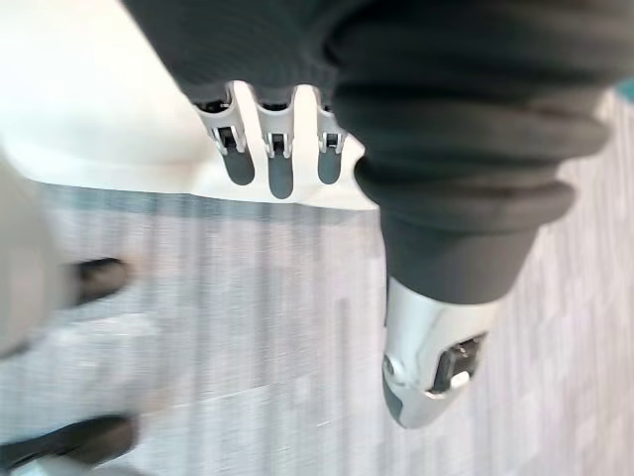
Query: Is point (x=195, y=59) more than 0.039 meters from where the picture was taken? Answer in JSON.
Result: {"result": true}
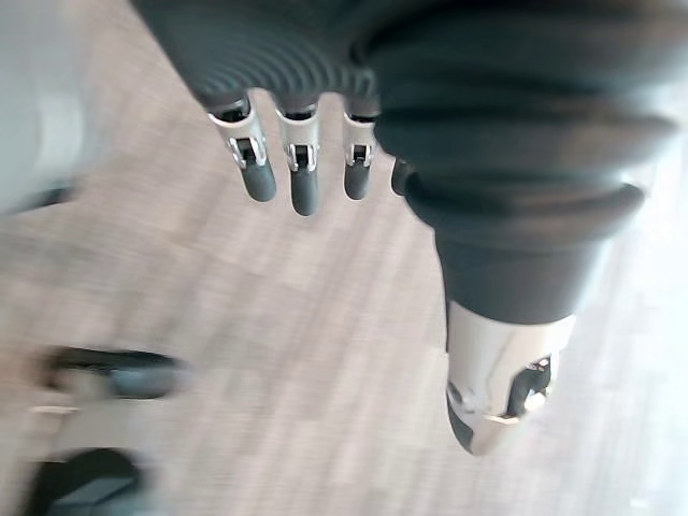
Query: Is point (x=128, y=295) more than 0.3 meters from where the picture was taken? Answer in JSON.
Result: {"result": true}
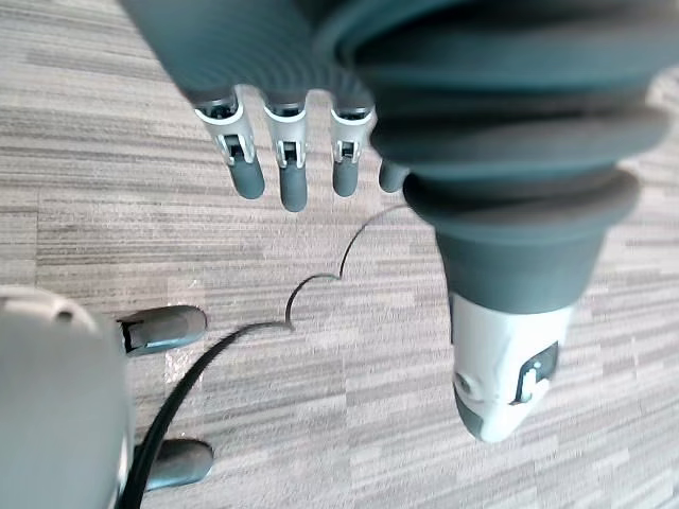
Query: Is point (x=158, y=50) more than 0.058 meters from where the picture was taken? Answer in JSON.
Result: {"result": true}
